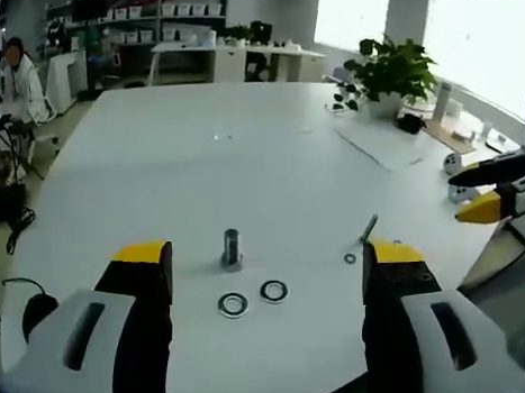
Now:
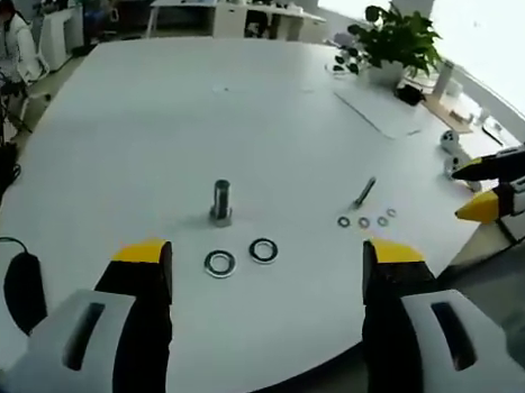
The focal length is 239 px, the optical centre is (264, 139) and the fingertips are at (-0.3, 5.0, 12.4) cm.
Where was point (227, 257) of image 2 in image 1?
[239, 299]
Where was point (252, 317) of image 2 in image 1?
[265, 351]
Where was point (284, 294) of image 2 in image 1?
[295, 330]
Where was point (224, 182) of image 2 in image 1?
[233, 231]
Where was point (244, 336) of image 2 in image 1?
[258, 369]
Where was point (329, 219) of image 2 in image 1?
[336, 257]
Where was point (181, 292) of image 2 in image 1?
[196, 331]
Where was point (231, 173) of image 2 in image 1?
[238, 220]
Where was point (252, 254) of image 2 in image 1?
[263, 295]
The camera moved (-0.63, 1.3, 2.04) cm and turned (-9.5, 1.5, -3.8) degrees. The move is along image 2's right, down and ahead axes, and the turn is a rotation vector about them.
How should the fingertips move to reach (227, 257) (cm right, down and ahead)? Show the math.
Match in image 1: (239, 299)
Lens distortion: too large to triangulate
Depth ≈ 25.4 cm
Right of the camera ≈ -4.3 cm
Down from the camera ≈ 13.8 cm
Offset = (right, down, depth) - fingertips = (-4.3, 13.8, 25.4) - (-0.3, 5.0, 12.4) = (-4.0, 8.8, 13.0) cm
Between the fingers? no
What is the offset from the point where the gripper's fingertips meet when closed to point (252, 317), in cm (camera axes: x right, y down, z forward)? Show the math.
Match in image 1: (265, 351)
Lens distortion: too large to triangulate
Depth ≈ 19.9 cm
Right of the camera ≈ -1.2 cm
Down from the camera ≈ 18.6 cm
Offset = (right, down, depth) - fingertips = (-1.2, 18.6, 19.9) - (-0.3, 5.0, 12.4) = (-0.9, 13.6, 7.5) cm
Between the fingers? no
